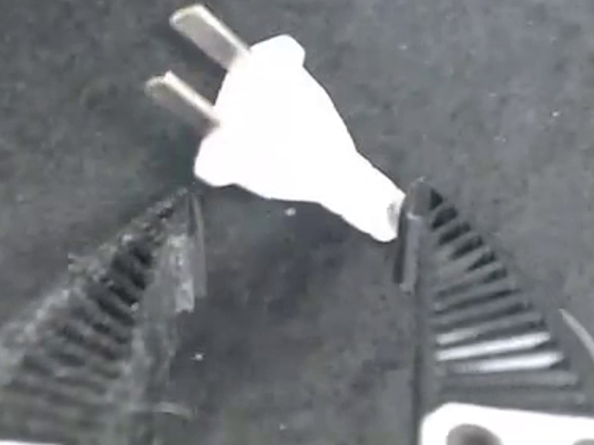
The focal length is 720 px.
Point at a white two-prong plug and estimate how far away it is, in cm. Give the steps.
Pixel: (273, 127)
Opposite edges: (259, 196), (304, 67)
Size in pixels = √((304 − 259)² + (196 − 67)²) = 137 px
Real size ≈ 2.2 cm
Depth = focal length × real size / size in pixels = 720 × 2.2 / 137 = 11.6 cm
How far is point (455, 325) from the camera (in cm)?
9.4
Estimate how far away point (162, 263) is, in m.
0.109
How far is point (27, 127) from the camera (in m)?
0.110
